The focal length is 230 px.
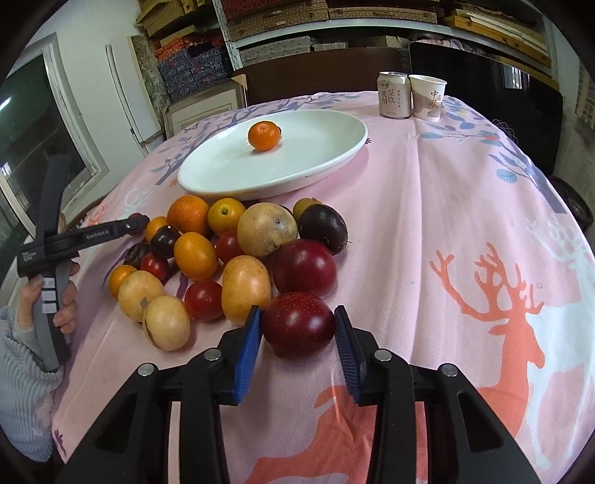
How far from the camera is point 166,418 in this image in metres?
0.053

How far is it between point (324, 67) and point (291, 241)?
3.751 feet

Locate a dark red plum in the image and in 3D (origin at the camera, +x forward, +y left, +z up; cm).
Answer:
[299,324], at (10.4, 0.0, -3.3)

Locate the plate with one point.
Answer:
(335, 156)

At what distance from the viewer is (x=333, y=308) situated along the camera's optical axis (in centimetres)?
14.1

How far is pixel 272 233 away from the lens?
0.141 metres

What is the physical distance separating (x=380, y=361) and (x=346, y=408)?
5.1cm

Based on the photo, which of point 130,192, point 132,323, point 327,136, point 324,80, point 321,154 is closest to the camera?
point 132,323

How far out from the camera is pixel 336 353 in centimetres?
12.2

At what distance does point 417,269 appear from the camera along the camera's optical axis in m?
0.144

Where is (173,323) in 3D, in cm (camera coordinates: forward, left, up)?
(12.9, 8.2, -4.5)

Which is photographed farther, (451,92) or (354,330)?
(451,92)

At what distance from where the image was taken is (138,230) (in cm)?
22.3

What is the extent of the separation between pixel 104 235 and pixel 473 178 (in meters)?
0.375

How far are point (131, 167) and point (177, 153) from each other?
1045mm

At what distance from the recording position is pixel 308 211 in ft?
0.498

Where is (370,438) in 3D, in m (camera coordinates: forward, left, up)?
(0.084, -0.036, -0.093)

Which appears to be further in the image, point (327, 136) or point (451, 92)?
point (451, 92)

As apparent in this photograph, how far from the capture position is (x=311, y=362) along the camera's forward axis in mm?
121
